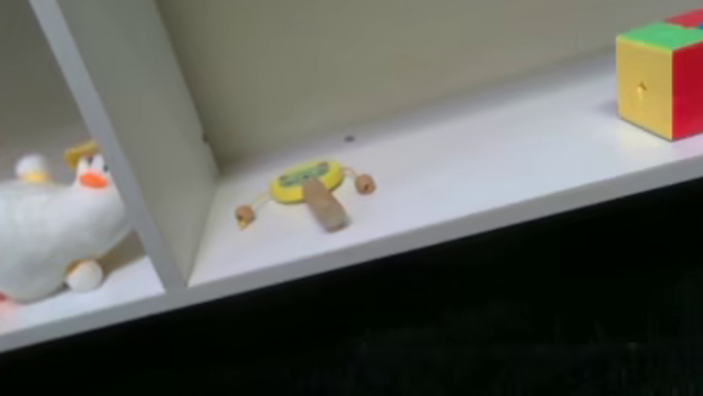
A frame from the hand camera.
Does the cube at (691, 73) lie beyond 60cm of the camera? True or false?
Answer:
false
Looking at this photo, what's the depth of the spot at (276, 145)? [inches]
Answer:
approximately 19.4in
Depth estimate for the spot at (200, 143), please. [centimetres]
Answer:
approximately 44.0cm
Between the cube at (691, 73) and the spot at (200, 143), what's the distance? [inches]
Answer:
approximately 12.4in
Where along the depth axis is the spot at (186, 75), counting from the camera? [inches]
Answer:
approximately 17.9in
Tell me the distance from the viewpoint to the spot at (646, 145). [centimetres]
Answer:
approximately 33.2cm
